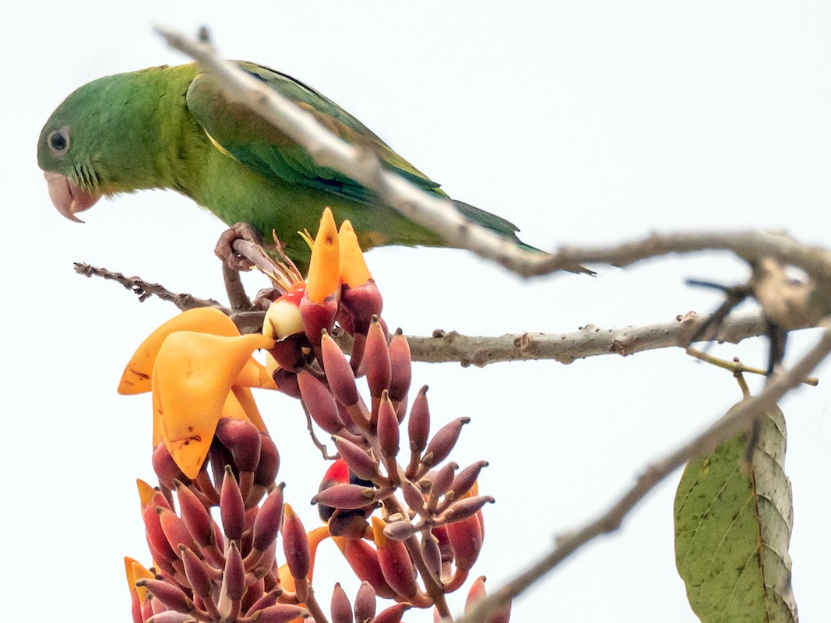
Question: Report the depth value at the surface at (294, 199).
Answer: 43.7 centimeters

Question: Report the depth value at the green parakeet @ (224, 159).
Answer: 44.1 centimeters

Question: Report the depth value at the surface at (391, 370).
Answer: 25.8 centimeters

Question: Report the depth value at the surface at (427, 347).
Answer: 32.8 centimeters

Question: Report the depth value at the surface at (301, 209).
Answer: 43.8 centimeters

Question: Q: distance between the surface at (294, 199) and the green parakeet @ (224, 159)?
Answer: 2.4 centimeters

